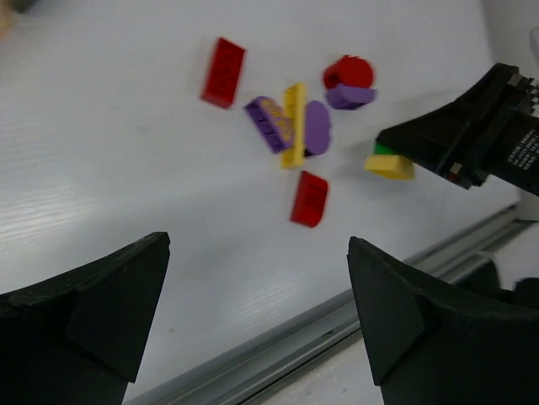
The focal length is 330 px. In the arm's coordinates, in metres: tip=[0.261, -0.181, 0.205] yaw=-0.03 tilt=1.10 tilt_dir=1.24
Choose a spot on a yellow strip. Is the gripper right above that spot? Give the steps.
Yellow strip: at (297, 126)
Going straight down, the gripper lands at: (159, 245)
Offset right in the picture: about 0.132 m
Offset up in the picture: about 0.133 m
Picture right, in the arm's axes = (cos(yaw), sin(yaw)) = (cos(-0.03), sin(-0.03)) = (1.000, -0.030)
Picture up, in the arm's axes = (-sin(yaw), cos(yaw)) = (0.030, 1.000)
Move = offset right * picture right + offset up * picture up = 0.132 * (1.000, -0.030) + 0.133 * (0.030, 1.000) = (0.136, 0.129) m
Target = tip + move = (0.261, -0.181) + (0.136, 0.129) = (0.397, -0.052) m
Distance to move = sqrt(0.136^2 + 0.129^2) = 0.187 m
Lined up (within 0.02 m)? 0.187 >= 0.02, so no
